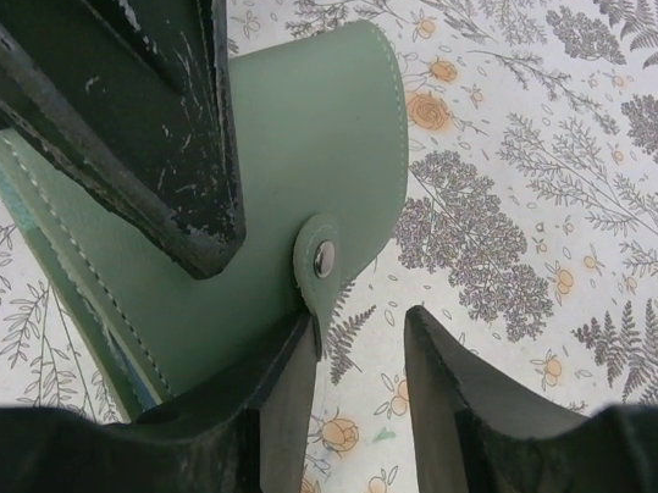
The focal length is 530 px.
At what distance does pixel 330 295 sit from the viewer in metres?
0.137

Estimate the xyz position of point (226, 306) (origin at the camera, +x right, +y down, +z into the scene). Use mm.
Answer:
(-23, 13, 118)

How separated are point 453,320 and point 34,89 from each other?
0.257m

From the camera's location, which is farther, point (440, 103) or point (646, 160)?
point (646, 160)

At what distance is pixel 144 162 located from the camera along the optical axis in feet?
0.324

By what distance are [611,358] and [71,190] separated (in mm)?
322

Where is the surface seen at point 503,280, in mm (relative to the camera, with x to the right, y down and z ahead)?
(108, 21, 319)

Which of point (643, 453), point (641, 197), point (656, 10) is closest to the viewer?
point (643, 453)

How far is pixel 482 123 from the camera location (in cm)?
35.8

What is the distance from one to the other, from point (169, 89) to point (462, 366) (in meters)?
0.076

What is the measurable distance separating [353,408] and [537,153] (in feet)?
0.715

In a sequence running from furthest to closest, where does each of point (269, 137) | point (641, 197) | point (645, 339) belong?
point (641, 197) → point (645, 339) → point (269, 137)

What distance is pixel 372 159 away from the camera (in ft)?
0.478

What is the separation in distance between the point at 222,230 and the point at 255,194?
15 millimetres

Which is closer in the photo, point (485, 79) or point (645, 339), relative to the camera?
point (645, 339)

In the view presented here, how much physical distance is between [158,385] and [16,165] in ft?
0.158

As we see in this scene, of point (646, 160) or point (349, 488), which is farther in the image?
point (646, 160)

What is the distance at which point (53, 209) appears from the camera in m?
0.097

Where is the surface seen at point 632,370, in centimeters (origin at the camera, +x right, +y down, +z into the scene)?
(19.1, 7.8, 31.7)

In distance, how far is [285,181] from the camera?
4.98 inches

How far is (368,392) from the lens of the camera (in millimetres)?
277

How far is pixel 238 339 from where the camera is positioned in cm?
12.2

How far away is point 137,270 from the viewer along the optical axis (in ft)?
0.345
